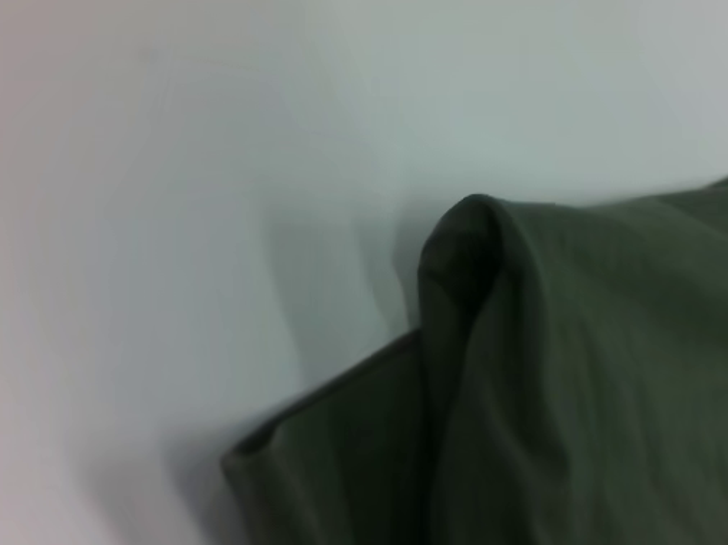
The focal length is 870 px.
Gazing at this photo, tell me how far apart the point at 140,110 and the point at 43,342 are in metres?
0.066

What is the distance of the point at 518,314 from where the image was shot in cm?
21.8

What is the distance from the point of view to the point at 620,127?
0.343m

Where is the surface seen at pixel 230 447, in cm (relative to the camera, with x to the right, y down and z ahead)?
(-3.0, 4.0, 19.7)

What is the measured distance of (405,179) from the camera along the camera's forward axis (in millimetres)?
262

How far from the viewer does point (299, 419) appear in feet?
0.679

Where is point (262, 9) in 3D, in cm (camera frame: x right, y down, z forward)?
(-2.9, -7.5, 25.3)

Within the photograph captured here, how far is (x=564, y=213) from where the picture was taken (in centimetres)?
24.5

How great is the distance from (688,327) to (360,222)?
0.114m

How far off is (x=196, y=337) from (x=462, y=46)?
154mm

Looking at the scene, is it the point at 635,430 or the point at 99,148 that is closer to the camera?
the point at 99,148

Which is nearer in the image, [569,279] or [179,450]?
[179,450]

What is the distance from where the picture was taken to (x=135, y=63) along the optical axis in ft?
0.724

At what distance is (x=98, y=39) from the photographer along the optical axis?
0.217 metres

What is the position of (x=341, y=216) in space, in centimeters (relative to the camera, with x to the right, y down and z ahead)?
(-0.6, -1.6, 24.2)

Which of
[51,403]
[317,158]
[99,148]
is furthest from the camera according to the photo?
[317,158]

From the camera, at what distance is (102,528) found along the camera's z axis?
0.175 m

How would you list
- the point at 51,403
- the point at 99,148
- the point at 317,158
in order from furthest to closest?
the point at 317,158 → the point at 99,148 → the point at 51,403

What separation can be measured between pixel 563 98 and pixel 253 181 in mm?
147

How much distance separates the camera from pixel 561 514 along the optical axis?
0.691 feet

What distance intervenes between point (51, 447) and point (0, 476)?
11 mm

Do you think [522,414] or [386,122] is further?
[386,122]

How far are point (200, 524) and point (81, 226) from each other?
71mm
